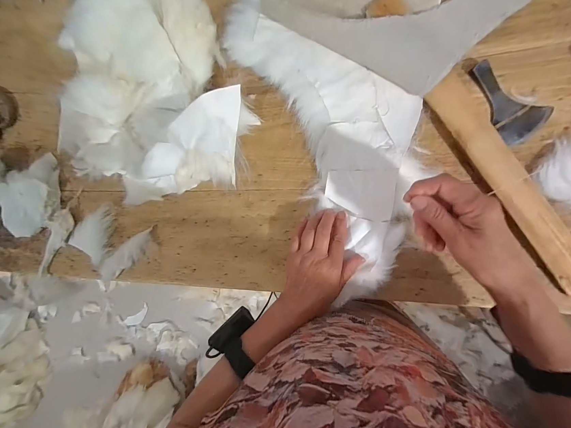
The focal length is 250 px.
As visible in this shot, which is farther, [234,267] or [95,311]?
[95,311]

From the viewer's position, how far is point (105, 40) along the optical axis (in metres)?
0.371

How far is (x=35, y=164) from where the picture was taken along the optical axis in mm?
449

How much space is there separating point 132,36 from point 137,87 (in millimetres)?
69

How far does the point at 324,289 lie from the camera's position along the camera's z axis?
0.345 metres

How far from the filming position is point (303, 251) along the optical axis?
35.8cm

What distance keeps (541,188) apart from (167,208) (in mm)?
568

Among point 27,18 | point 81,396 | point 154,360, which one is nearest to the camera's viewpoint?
point 27,18

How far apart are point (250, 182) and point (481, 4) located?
0.430 m

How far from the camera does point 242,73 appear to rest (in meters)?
0.369

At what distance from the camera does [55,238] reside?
440 mm

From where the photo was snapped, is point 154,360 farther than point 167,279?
Yes

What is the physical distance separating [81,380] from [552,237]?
6.872 ft

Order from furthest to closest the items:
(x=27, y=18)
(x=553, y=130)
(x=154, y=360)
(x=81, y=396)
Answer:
(x=81, y=396), (x=154, y=360), (x=27, y=18), (x=553, y=130)

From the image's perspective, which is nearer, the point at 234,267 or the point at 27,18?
the point at 234,267

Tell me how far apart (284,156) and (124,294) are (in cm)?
140.2

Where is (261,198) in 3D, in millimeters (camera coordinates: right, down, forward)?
(-40, -26, 412)

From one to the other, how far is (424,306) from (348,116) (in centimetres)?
120.4

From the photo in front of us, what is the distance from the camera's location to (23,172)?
44.1 cm

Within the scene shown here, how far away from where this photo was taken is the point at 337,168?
1.234 feet

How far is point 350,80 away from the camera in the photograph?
0.372 meters

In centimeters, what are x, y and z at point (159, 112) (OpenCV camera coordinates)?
(-20.5, -16.5, 40.9)

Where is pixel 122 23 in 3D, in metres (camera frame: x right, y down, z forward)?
(-0.233, -0.272, 0.360)
